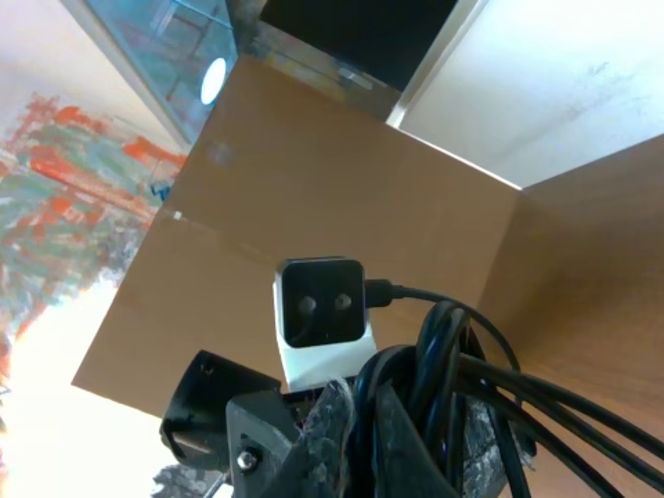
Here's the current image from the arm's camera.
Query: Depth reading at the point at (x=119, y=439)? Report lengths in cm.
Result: It's 269.3 cm away.
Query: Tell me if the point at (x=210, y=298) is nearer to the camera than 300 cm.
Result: yes
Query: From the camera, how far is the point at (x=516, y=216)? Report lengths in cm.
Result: Depth: 109.6 cm.
